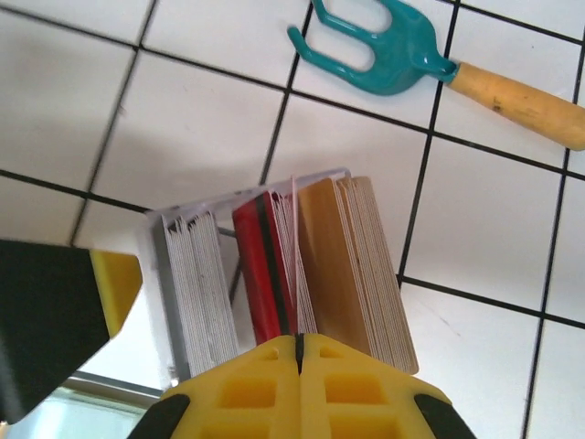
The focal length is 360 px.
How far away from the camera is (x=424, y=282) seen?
230 millimetres

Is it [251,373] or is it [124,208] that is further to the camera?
[124,208]

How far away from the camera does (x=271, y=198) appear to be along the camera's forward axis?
15.8 centimetres

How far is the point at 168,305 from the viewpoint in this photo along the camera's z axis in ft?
0.563

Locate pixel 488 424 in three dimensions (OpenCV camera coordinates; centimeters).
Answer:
(12.3, 12.6, 22.4)

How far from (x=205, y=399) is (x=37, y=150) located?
221 mm

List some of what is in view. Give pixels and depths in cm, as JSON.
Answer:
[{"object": "credit cards", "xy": [352, 264], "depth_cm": 14.9}, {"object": "teal hand rake", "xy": [385, 49], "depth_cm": 23.9}]

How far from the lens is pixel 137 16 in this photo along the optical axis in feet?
0.762

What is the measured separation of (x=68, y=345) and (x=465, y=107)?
0.860ft

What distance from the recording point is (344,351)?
79mm

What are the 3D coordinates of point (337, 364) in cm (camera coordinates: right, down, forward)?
(0.9, 2.9, 7.3)

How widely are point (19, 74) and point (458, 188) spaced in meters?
0.288

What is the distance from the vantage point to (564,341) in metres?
0.235

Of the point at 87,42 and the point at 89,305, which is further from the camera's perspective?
the point at 87,42

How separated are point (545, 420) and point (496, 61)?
242mm

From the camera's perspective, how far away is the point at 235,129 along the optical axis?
9.05 inches

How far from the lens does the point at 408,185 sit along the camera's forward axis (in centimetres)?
23.7

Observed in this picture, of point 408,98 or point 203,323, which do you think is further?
point 408,98
